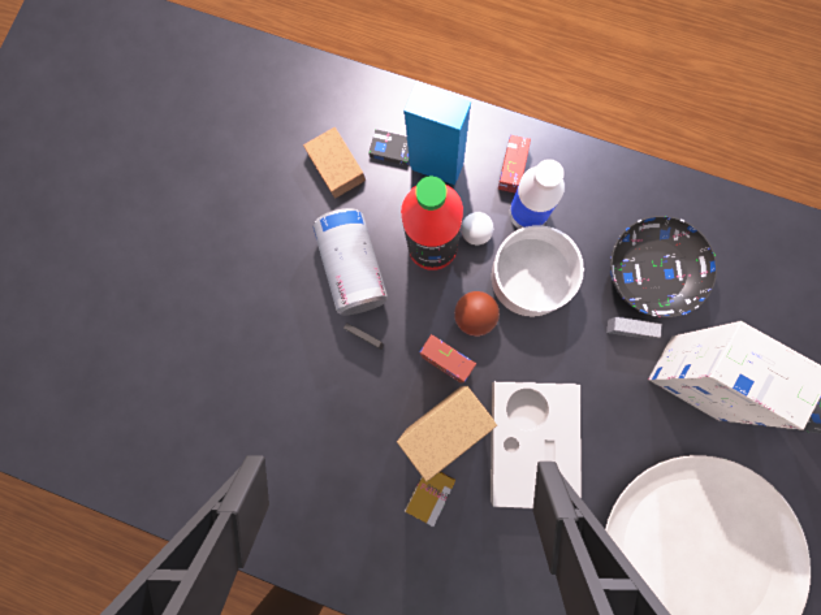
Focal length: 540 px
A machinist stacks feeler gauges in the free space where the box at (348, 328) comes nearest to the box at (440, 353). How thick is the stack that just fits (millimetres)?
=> 52
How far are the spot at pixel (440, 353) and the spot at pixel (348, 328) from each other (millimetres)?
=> 137
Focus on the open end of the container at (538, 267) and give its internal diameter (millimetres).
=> 101
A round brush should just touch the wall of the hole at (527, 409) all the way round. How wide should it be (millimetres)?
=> 51
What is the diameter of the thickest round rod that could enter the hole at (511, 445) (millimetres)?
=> 19
